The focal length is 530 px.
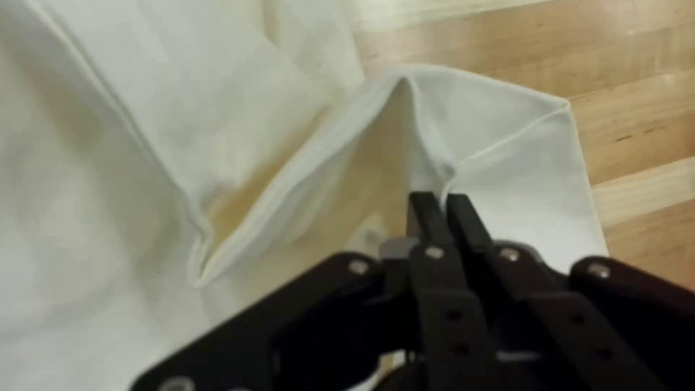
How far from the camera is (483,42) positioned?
0.880 feet

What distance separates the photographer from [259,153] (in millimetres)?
228

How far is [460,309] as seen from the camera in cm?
9.9

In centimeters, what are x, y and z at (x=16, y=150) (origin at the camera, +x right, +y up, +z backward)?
(-13.3, 1.8, -21.3)

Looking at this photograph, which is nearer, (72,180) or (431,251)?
(431,251)

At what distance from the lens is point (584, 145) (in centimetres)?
29.8

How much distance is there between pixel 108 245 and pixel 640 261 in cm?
29.8

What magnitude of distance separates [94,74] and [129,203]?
0.186 feet

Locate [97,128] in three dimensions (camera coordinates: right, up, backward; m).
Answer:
(-0.103, 0.028, -0.218)

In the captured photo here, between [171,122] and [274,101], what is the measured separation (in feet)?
0.144

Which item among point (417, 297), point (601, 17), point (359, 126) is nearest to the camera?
point (417, 297)

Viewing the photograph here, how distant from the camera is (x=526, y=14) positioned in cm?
27.3

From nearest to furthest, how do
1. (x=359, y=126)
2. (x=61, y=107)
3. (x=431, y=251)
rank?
1. (x=431, y=251)
2. (x=359, y=126)
3. (x=61, y=107)

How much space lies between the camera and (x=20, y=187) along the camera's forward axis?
0.216 m

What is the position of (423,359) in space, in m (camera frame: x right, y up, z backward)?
(0.012, -0.026, -0.087)

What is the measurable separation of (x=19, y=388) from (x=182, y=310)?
73 mm

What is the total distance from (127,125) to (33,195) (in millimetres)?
50

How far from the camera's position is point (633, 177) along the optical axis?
1.028 feet

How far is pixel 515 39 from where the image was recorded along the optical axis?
0.274m

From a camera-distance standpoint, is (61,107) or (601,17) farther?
(601,17)

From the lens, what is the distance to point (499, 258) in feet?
0.414

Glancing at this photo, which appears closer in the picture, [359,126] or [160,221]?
[359,126]

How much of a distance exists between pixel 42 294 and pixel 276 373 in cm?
17.7
